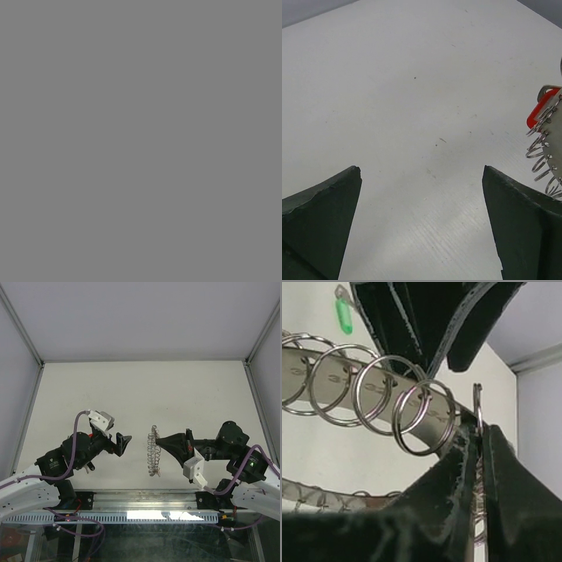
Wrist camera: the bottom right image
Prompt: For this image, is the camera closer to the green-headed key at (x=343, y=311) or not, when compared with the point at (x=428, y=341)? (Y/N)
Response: N

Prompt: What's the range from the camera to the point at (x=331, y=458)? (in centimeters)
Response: 53.6 cm

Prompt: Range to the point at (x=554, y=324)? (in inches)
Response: 37.9 in

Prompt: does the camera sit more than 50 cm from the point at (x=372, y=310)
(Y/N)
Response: N

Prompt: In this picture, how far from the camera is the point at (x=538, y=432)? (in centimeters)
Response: 95.6 cm

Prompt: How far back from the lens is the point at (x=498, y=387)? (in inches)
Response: 37.2 in

